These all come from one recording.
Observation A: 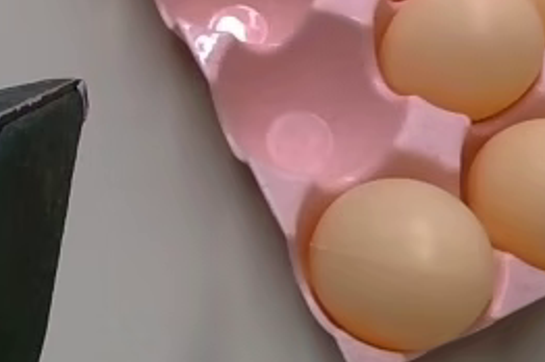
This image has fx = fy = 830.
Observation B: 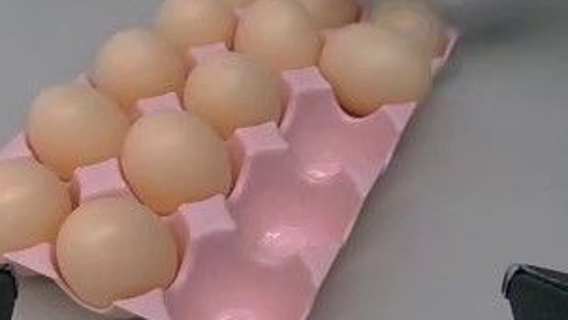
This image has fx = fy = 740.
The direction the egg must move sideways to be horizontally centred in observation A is left.
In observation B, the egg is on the left.
